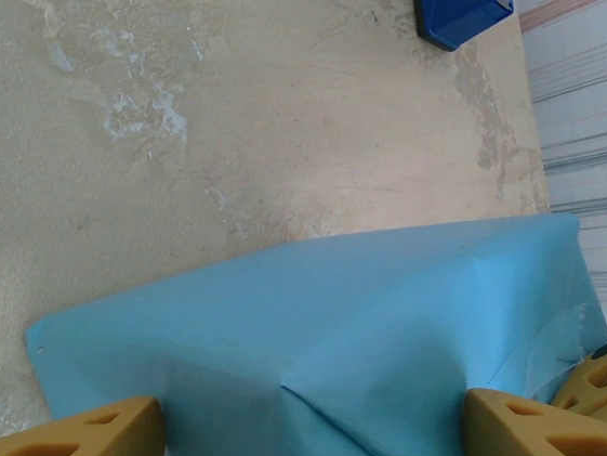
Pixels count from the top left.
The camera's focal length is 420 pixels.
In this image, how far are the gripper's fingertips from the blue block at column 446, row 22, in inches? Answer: 15.3 in
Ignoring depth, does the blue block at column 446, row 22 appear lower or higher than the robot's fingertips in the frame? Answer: higher
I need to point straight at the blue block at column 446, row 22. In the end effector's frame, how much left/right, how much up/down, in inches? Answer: right by 4.8 in and up by 3.8 in
